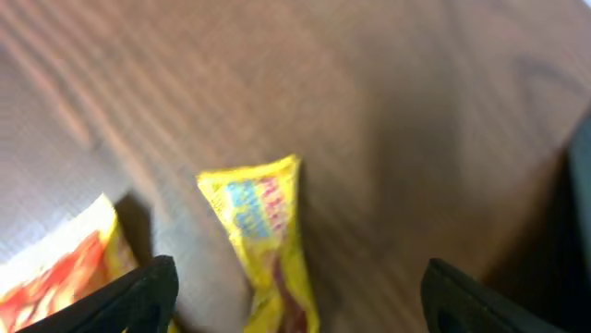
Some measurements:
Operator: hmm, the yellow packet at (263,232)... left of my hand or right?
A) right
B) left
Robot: B) left
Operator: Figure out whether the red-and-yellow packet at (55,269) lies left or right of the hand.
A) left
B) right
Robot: A) left
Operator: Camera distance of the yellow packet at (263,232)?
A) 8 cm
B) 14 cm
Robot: B) 14 cm
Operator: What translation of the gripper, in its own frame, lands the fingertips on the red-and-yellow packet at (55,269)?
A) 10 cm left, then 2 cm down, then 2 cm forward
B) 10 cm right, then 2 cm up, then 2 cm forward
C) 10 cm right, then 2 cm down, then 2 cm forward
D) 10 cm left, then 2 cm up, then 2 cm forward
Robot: A) 10 cm left, then 2 cm down, then 2 cm forward
